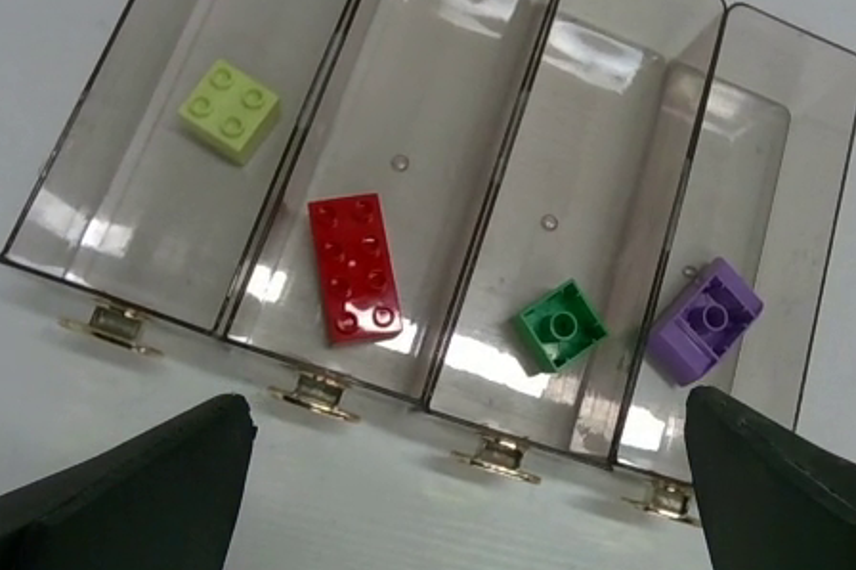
Q1. Is the pixel column number of the green lego brick at [232, 111] lower than that of the image's centre column?
A1. yes

Q2. In a left-to-right mirrored copy of this picture, which half holds the purple brick at [707, 318]: left or right?
A2. left

Q3. Is the green lego brick at [232, 111] farther from the right or left edge of the photo?
A3. right

